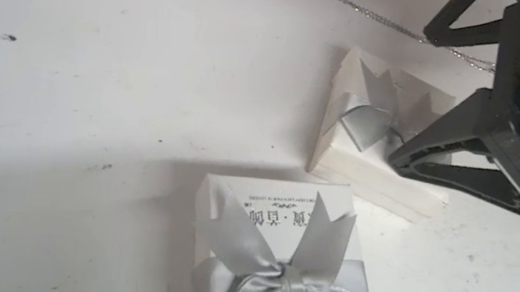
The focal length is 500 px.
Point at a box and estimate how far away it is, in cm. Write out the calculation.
Position in the image: (340, 164)
Opposite edges: (362, 198), (419, 79)
Size in pixels = sqrt((419 - 362)^2 + (198 - 79)^2) = 132 px
Real size ≈ 7.7 cm
Depth = focal length * real size / size in pixels = 500 * 7.7 / 132 = 29.2 cm
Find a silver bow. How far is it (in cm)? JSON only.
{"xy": [247, 280], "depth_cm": 20.2}
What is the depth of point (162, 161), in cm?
26.2
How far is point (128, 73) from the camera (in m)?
0.283
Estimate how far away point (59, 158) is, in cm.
24.4
